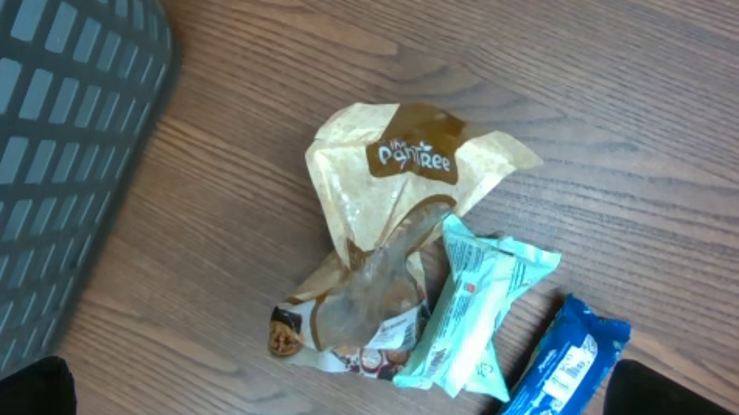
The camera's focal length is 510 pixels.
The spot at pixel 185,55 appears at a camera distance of four hundred two millimetres.
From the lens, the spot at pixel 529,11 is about three hundred seventy-eight millimetres away.
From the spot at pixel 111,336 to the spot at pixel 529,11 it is four hundred twenty-two millimetres.
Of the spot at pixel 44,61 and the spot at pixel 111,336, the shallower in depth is the spot at pixel 44,61.
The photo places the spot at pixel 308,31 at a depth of three hundred ninety-two millimetres.
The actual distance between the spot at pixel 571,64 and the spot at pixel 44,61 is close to three hundred thirty-six millimetres.
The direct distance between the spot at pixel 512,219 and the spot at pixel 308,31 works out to two hundred twelve millimetres.
